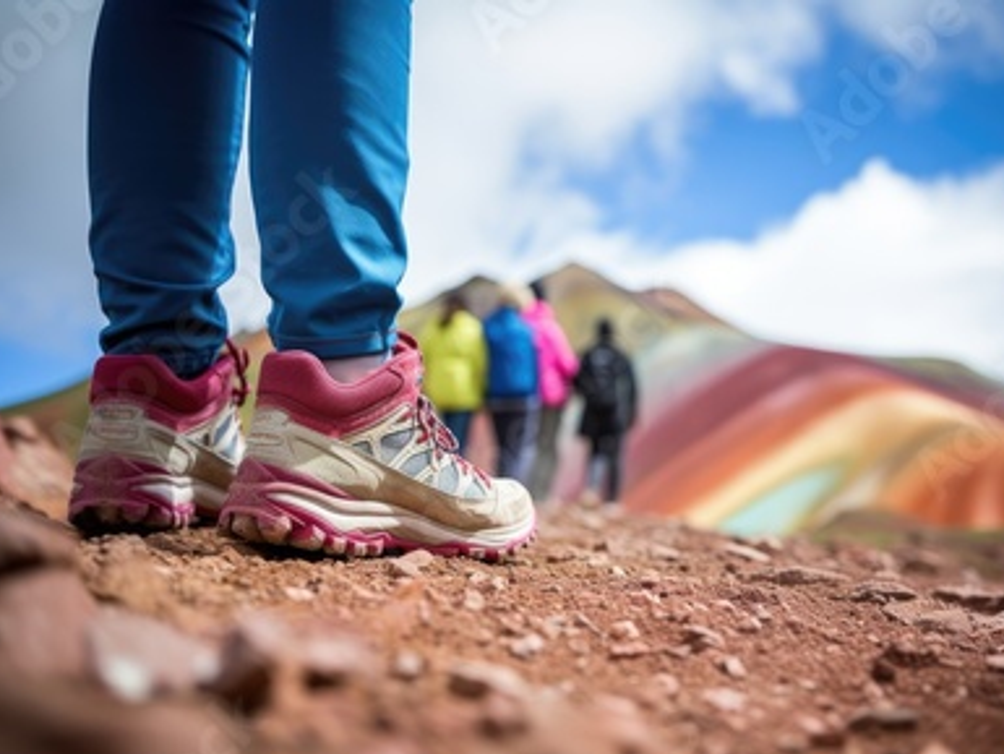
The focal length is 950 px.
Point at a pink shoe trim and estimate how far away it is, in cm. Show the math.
Pixel: (316, 530)
Endpoints: (225, 502), (530, 541)
Span in pixels = √((530 − 225)² + (541 − 502)²) = 307 px
Physical span ≈ 24.9 cm
Distance from the camera = focal length × physical span ÷ span in pixels = 950 × 24.9 ÷ 307 = 77.1 cm
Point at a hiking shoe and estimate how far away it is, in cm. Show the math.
Pixel: (366, 468)
Endpoints: (249, 434), (535, 523)
Span in pixels = √((535 − 249)² + (523 − 434)²) = 300 px
Physical span ≈ 25.1 cm
Distance from the camera = focal length × physical span ÷ span in pixels = 950 × 25.1 ÷ 300 = 79.5 cm
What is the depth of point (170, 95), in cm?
78.7
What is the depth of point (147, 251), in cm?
78.9
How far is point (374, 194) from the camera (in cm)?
74.8
